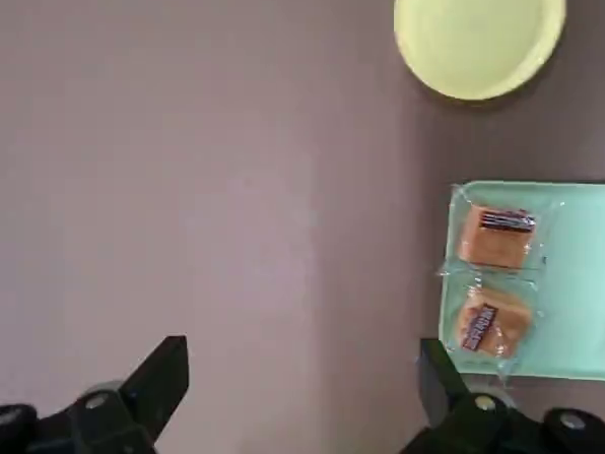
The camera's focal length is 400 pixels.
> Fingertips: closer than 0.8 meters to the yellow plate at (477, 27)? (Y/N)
Y.
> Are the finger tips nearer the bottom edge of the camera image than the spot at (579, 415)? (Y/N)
N.
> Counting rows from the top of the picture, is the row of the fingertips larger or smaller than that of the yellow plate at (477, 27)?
Larger.
